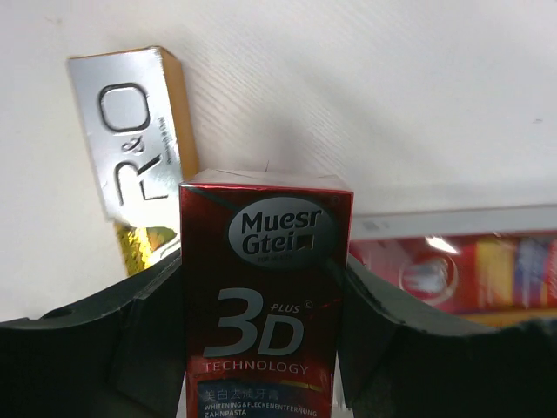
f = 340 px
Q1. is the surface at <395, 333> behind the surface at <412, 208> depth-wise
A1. no

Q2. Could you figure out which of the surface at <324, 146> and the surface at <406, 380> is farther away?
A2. the surface at <324, 146>

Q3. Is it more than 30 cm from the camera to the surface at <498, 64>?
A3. no

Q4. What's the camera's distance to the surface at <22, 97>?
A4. ~20.6 cm

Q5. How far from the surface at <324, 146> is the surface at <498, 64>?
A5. ~11.8 cm

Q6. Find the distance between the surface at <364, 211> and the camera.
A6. ~23.0 cm

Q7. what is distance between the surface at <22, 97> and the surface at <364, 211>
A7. ~22.6 cm

